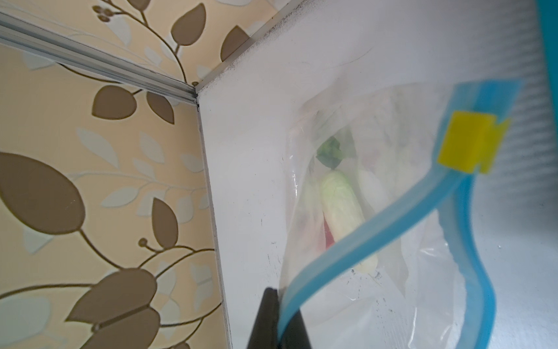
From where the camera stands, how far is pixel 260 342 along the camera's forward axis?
6.5cm

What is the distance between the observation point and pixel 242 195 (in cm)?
48.1

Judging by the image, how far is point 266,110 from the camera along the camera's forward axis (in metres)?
0.44

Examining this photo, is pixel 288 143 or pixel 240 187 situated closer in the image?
pixel 288 143

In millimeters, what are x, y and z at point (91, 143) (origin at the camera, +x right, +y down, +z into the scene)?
(-343, -53, 401)

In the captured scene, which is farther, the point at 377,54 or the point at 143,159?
the point at 143,159

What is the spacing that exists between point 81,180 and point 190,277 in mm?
278

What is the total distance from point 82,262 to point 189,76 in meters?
0.44

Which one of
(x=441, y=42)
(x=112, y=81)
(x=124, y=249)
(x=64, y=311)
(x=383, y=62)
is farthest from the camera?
(x=112, y=81)

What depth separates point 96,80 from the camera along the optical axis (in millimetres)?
430

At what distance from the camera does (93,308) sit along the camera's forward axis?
36.1 cm

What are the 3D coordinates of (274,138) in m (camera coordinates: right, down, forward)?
(-0.010, -0.065, 0.429)

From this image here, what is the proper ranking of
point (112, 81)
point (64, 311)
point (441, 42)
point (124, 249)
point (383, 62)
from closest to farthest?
point (441, 42) < point (383, 62) < point (64, 311) < point (124, 249) < point (112, 81)

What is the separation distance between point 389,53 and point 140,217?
20.24 inches

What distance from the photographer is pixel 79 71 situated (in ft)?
1.34

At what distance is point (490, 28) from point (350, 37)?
16.6cm

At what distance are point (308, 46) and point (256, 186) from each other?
0.26m

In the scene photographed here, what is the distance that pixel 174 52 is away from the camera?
504 millimetres

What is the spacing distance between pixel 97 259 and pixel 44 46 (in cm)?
35.3

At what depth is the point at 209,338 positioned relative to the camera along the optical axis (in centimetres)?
50.4

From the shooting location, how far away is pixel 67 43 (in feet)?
1.32

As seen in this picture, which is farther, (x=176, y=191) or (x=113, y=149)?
(x=176, y=191)

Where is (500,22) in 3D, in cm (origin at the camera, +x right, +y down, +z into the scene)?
(24.4, -15.6, 24.2)
